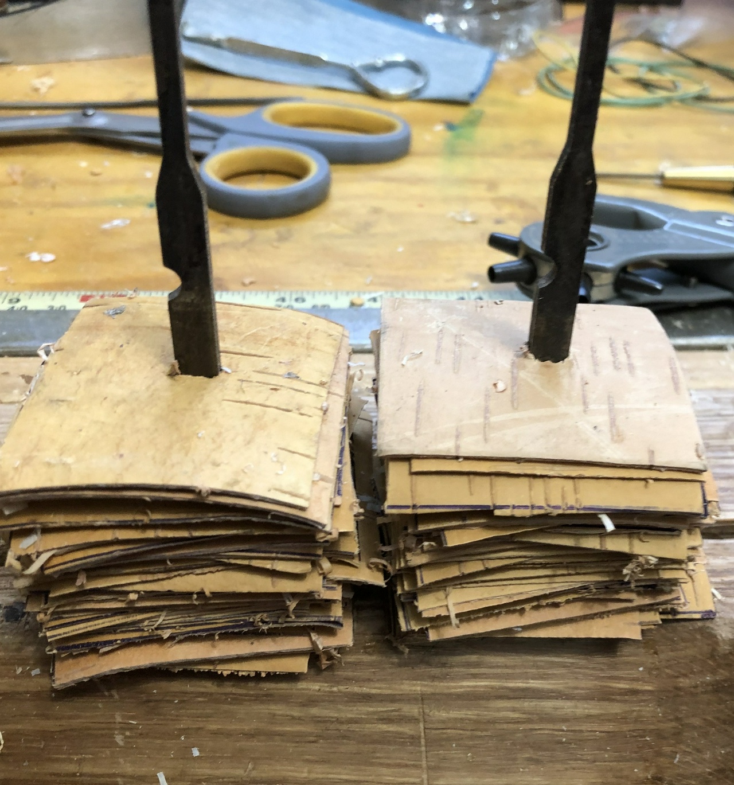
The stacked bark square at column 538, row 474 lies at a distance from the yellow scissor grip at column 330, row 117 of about 19.9 centimeters.
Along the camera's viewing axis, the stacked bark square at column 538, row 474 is 20.9 centimeters out.
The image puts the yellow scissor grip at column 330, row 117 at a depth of 36.8 centimeters.
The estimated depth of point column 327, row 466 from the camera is 20.7 centimeters.
